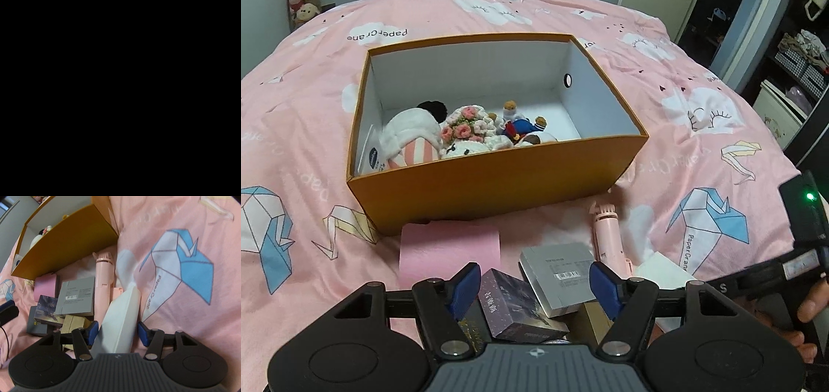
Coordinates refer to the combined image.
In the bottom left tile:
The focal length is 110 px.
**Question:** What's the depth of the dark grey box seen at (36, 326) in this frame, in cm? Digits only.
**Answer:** 20

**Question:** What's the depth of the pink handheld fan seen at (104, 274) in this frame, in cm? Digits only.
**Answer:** 19

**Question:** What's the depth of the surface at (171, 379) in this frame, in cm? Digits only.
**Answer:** 4

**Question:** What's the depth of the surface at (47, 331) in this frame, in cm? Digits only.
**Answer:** 20

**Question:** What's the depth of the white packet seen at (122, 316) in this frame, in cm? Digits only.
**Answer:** 13

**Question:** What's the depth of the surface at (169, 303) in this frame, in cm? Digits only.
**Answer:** 11

